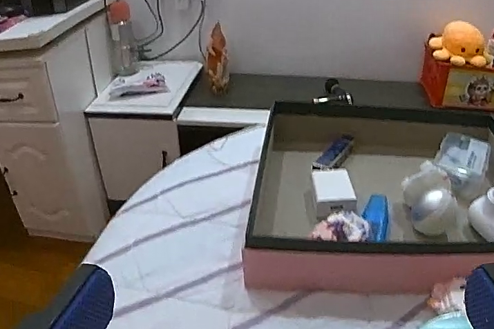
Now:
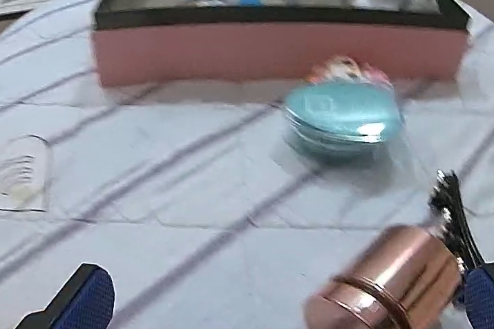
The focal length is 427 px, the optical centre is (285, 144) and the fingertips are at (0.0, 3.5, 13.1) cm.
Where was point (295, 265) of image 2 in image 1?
out of view
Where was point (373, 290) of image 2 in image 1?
out of view
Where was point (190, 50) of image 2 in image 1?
[330, 271]
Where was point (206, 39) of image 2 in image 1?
[344, 264]
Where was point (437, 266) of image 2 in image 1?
out of view
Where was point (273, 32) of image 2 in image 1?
[401, 261]
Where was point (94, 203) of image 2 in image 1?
out of view
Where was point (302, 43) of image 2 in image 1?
[426, 268]
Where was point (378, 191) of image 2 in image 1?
out of view
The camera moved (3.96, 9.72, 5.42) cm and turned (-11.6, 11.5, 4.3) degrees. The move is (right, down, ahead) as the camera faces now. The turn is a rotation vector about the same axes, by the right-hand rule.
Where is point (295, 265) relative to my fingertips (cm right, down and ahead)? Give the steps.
In image 1: out of view, so can't triangulate
Depth by eye ≈ 19.6 cm
Right of the camera ≈ 0.5 cm
Down from the camera ≈ 5.7 cm
Offset = (right, down, depth) − fingertips = (0.5, 5.7, 19.6) − (0.0, 3.5, 13.1) = (0.5, 2.2, 6.5) cm
If I closed now, would that point be between the fingertips? no
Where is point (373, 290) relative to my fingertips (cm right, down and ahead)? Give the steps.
In image 1: out of view, so can't triangulate
Depth by eye ≈ 14.5 cm
Right of the camera ≈ 3.2 cm
Down from the camera ≈ 5.2 cm
Offset = (right, down, depth) − fingertips = (3.2, 5.2, 14.5) − (0.0, 3.5, 13.1) = (3.2, 1.7, 1.4) cm
If I closed now, would that point be between the fingertips? no
